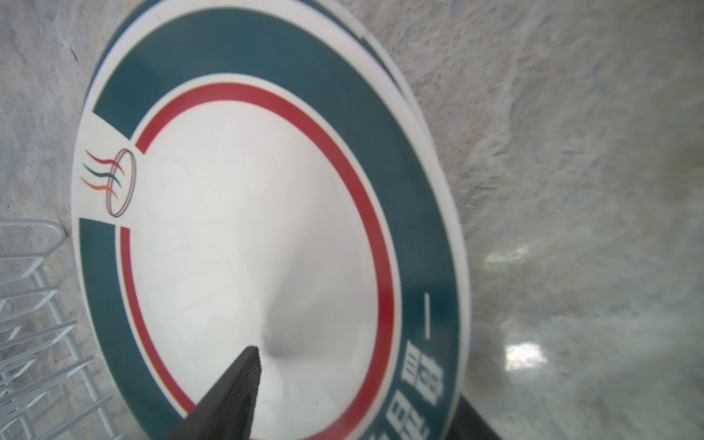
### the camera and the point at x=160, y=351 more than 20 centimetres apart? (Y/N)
N

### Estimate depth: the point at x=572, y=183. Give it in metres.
About 0.073 metres from the camera.

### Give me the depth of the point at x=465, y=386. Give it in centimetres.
The point at x=465, y=386 sits about 9.3 centimetres away.

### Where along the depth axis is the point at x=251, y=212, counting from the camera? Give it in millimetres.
Its depth is about 99 millimetres.

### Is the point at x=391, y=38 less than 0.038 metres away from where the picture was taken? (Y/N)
N

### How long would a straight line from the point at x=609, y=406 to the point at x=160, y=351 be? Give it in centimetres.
Roughly 18.1 centimetres.

